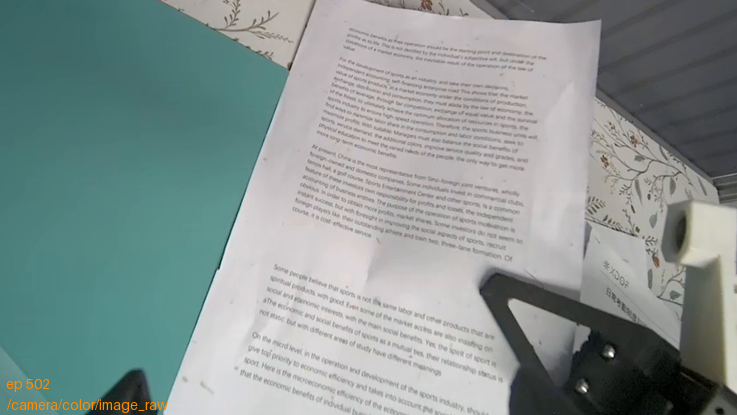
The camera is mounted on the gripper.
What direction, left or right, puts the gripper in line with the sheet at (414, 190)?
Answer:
right
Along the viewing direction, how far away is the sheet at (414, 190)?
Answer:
300 mm
